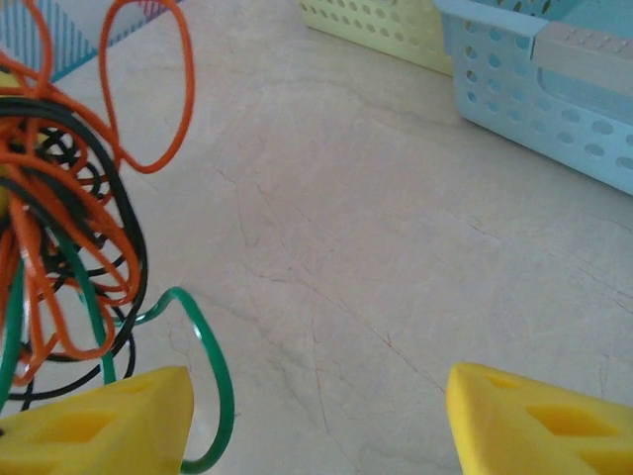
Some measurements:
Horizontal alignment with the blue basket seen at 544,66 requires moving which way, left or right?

Right

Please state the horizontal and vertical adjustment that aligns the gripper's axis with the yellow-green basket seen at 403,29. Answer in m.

Right by 0.062 meters, up by 0.085 meters

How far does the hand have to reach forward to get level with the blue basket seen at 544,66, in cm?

10.9 centimeters

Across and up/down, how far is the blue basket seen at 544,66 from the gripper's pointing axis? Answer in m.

Right by 0.095 meters, up by 0.066 meters

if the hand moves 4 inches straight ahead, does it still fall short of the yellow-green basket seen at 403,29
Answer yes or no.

Yes

